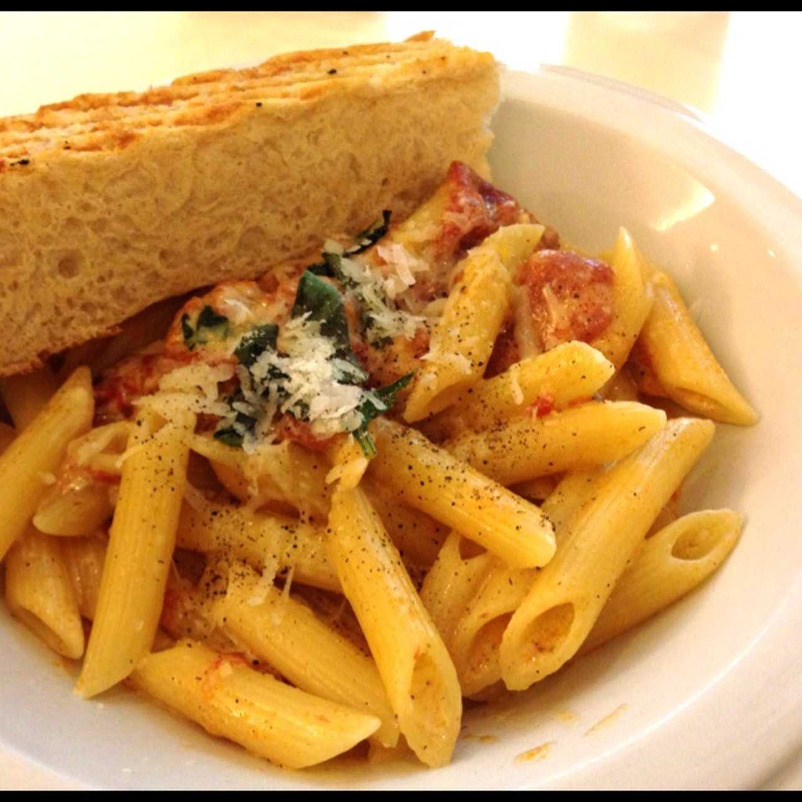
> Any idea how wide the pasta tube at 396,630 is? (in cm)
1.0 cm
